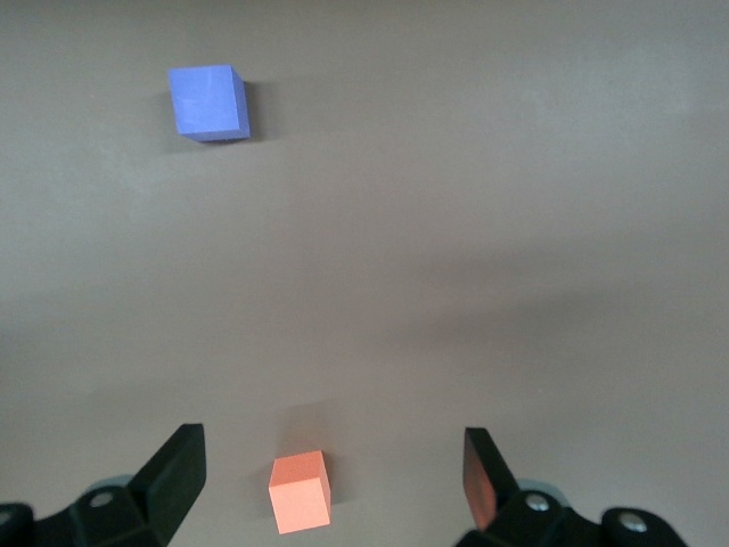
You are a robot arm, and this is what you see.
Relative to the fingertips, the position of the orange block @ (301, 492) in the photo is lower.
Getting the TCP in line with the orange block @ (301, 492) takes 6.3 centimetres left and 23.1 centimetres down.
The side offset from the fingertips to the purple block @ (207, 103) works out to 14.0 centimetres left.
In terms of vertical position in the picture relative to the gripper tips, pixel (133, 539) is further down.
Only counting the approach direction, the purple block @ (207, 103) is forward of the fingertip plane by 28.4 centimetres.
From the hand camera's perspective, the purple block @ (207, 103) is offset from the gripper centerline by 19.4 centimetres up.
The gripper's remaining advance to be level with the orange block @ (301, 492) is 32.1 centimetres.
